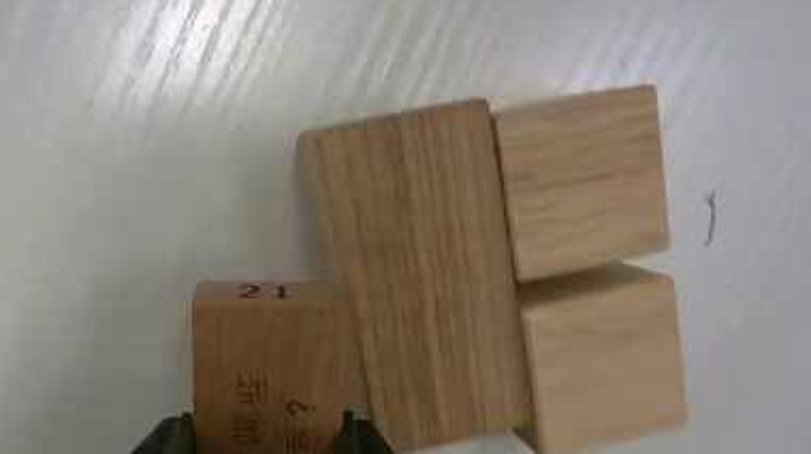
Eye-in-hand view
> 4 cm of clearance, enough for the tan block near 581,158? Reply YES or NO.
YES
